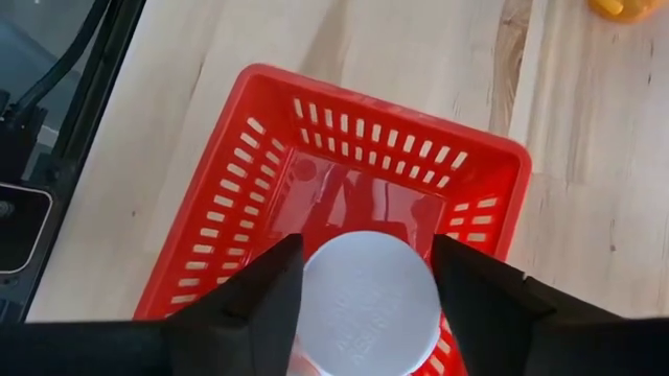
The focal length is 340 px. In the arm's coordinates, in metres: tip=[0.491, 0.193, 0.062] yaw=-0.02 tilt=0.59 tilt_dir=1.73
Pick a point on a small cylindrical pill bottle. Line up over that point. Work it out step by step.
Small cylindrical pill bottle: at (368, 304)
Spot straight below the gripper: (373, 246)
Error right in the picture ~ -0.001 m
Error up in the picture ~ -0.014 m
Picture right, in the arm's axes = (cos(yaw), sin(yaw)) = (cos(-0.02), sin(-0.02)) = (1.000, -0.020)
Picture up, in the arm's axes = (-sin(yaw), cos(yaw)) = (0.020, 1.000)
Move = error right * picture right + error up * picture up = -0.001 * (1.000, -0.020) + (-0.014) * (0.020, 1.000) = (-0.001, -0.014) m
New position = tip + move = (0.491, 0.193) + (-0.001, -0.014) = (0.490, 0.179) m
Length of the move = sqrt((-0.001)**2 + (-0.014)**2) = 0.014 m
Lined up to begin with (within 0.02 m)? 0.014 < 0.02, so yes
